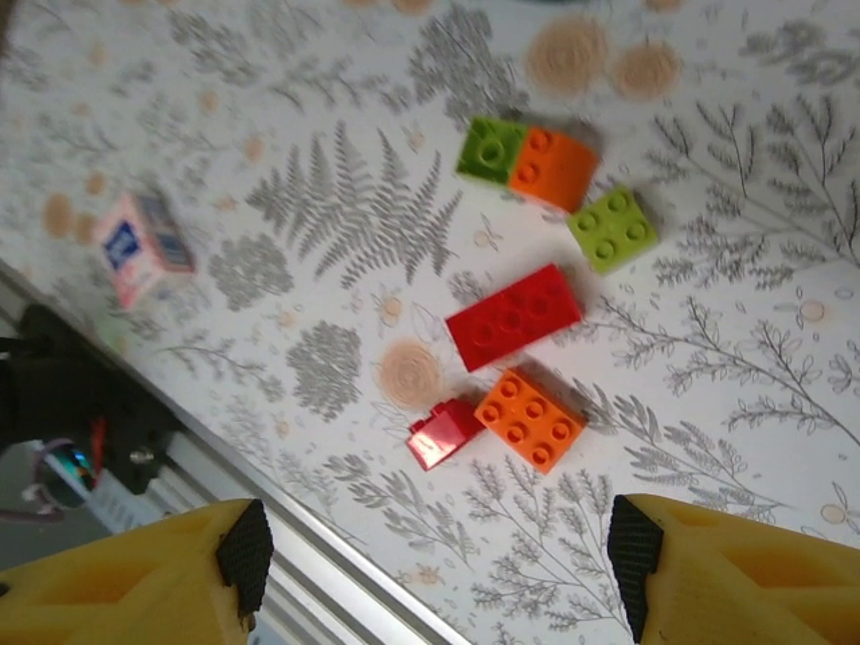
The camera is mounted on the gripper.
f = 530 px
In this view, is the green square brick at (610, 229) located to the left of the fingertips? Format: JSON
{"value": false}
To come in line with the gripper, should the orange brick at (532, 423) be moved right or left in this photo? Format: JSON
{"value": "left"}
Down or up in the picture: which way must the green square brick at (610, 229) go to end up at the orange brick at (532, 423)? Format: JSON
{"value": "down"}
